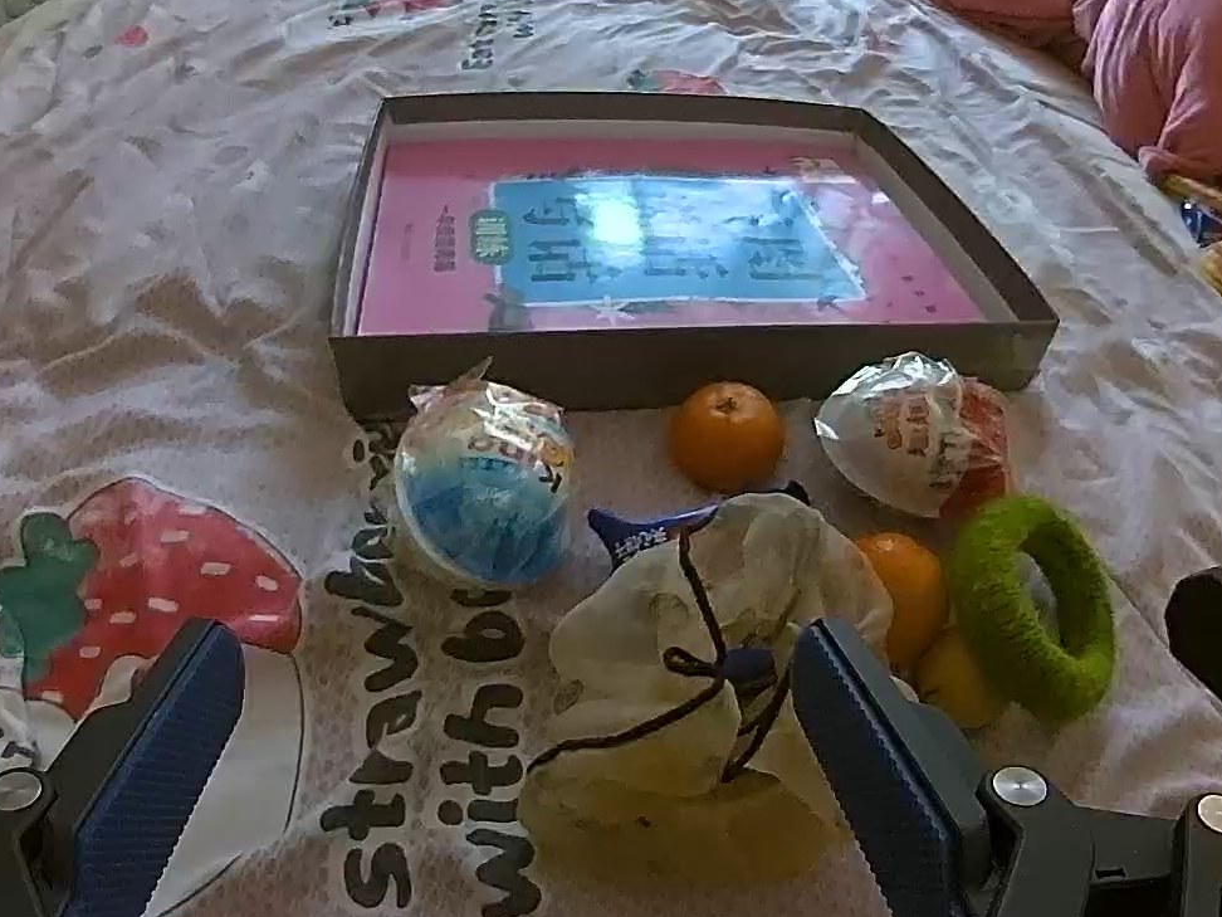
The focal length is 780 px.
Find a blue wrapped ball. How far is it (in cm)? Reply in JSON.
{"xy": [482, 491], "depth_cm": 19.2}
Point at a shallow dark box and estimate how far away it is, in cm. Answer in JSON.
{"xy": [1026, 333], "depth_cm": 28.0}
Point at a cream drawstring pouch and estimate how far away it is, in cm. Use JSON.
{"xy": [689, 698], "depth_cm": 14.7}
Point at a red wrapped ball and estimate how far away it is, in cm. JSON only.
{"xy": [914, 433], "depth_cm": 21.7}
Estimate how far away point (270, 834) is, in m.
0.165
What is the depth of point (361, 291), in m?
0.326
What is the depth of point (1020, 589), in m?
0.180
